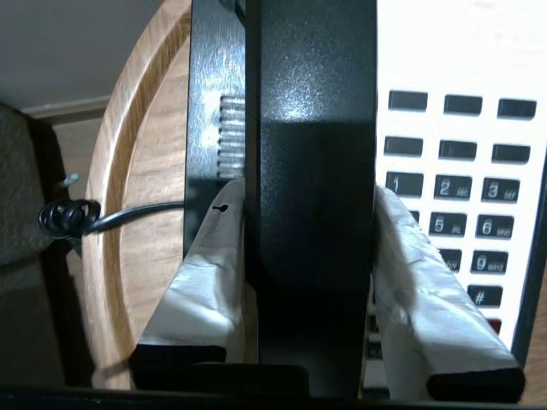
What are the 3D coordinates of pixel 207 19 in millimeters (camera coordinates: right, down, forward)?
(-28, -79, 156)

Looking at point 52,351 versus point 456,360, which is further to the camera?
point 52,351

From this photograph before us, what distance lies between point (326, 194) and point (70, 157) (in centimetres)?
81.5

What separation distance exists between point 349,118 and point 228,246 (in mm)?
52

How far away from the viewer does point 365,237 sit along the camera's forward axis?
114 mm

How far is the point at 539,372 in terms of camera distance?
198 millimetres

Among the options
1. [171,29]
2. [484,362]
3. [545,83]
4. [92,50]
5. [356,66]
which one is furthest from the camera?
[92,50]

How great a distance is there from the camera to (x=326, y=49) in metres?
0.108

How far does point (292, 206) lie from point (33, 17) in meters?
0.472

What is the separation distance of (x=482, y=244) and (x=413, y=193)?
0.122ft

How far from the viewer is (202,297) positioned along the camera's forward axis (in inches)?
3.31

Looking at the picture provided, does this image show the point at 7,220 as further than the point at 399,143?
Yes

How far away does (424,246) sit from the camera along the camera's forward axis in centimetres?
10.3

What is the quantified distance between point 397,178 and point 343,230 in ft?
0.149

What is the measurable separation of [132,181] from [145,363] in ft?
0.411

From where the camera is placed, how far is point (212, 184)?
160mm

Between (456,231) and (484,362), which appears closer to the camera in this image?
(484,362)

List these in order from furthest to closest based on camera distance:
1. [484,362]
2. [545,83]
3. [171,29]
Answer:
[171,29] > [545,83] > [484,362]

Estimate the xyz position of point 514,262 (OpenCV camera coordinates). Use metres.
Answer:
(0.101, 0.024, 0.152)

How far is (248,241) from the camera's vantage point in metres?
0.114

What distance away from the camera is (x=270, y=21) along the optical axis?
0.351 ft

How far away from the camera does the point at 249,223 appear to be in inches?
4.48

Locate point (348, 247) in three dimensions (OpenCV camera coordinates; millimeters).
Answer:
(23, 13, 114)
